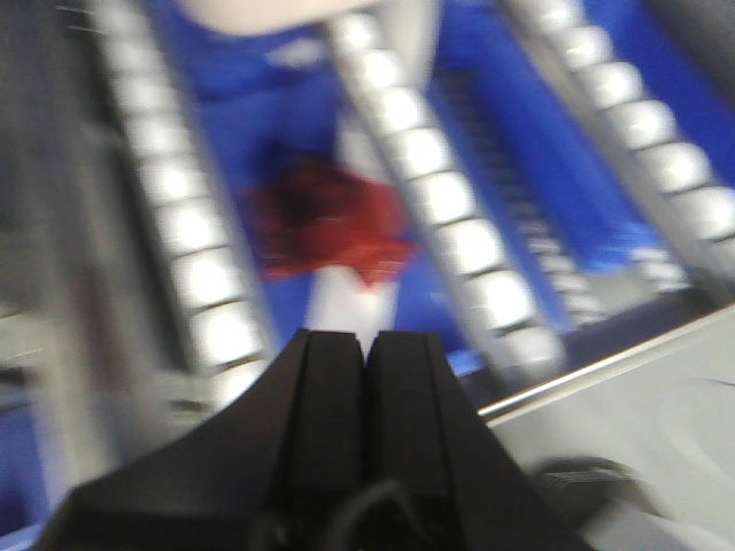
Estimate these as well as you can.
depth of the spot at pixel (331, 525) The depth is 0.077 metres.
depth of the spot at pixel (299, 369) The depth is 0.105 metres.
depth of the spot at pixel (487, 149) The depth is 1.007 metres.
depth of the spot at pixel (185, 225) The depth is 0.323 metres.
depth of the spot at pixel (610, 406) The depth is 1.041 metres.
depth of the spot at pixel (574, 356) The depth is 0.320 metres.
